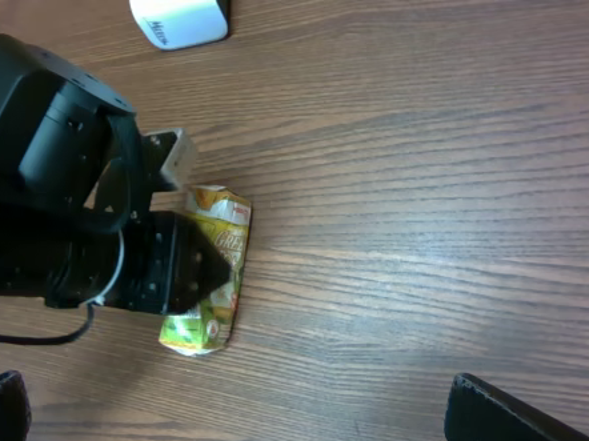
[request] how much do i slide the jaws over and up or down so they're lined up on the white barcode scanner at column 180, row 24
Reply in plain English.
[reply] 2.2 inches to the left and 3.4 inches up to line up with the white barcode scanner at column 180, row 24.
[request] The green packet at column 195, row 331: left or right of the hand? Tell me briefly.
[reply] Hmm, left.
[request] Distance the end effector must still advance to draw level with the white barcode scanner at column 180, row 24? Tell me briefly.
[reply] Approx. 15.9 inches.
[request] Camera-to-green packet at column 195, row 331 range? Answer in a sentence.
[reply] It's about 13.4 inches away.
